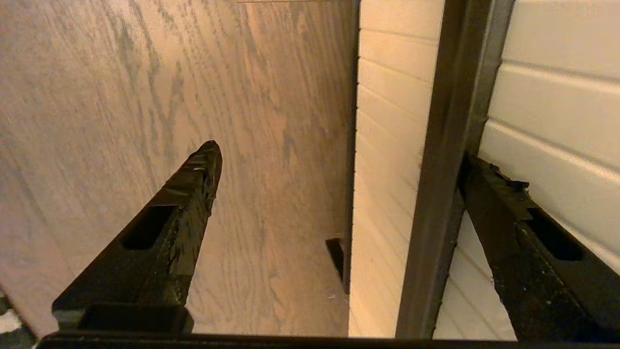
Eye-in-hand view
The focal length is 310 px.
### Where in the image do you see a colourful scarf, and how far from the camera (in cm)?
no colourful scarf in this image

